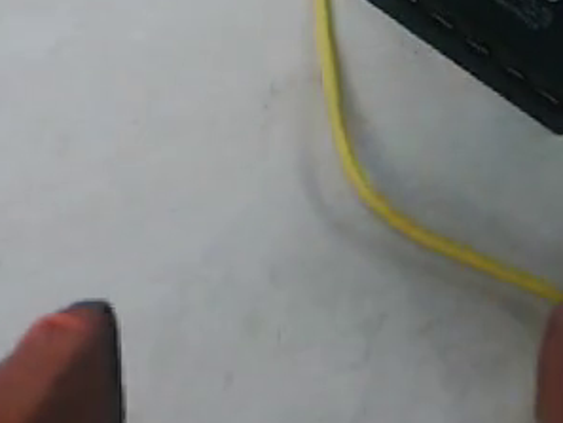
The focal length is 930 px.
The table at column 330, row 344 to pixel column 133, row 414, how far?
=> I get 5.8 centimeters.
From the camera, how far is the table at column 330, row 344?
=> The camera is 27.2 centimeters from the table at column 330, row 344.
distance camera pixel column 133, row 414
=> 25.2 centimeters from the camera.
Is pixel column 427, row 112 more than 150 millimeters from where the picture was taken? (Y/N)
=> Y.
